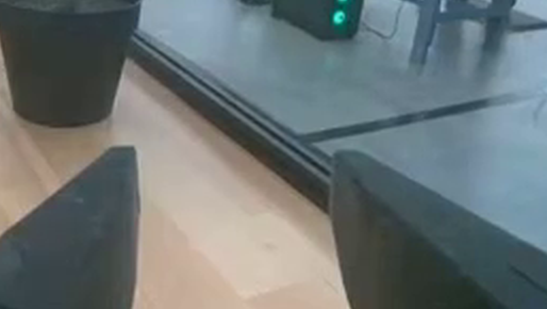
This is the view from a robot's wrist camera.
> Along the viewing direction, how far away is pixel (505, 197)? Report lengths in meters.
2.31 meters
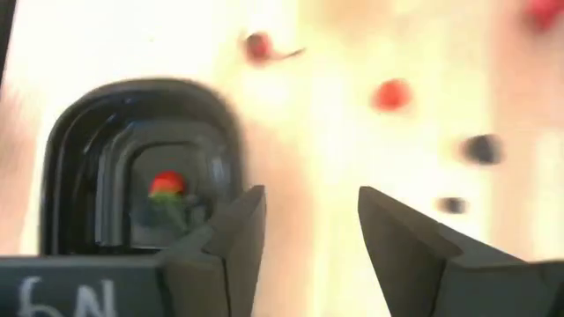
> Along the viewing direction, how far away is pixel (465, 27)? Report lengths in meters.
0.27 meters
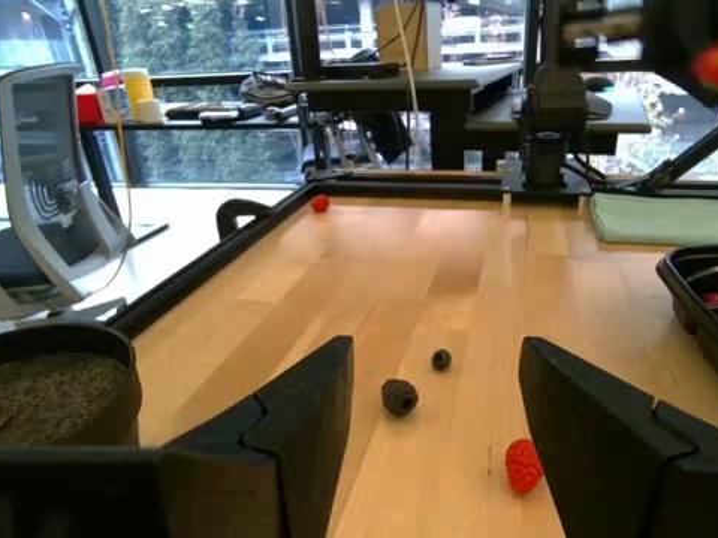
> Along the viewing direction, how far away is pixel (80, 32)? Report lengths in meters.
3.36 meters
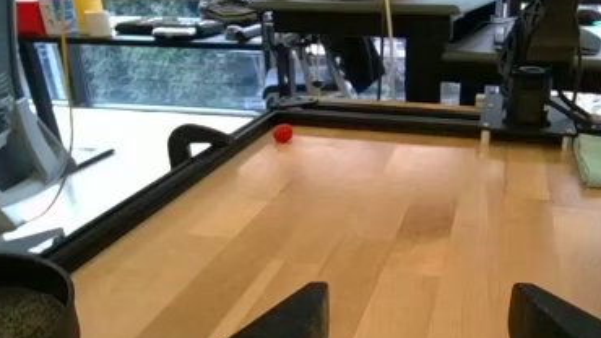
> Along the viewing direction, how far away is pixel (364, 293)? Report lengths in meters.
0.41 meters
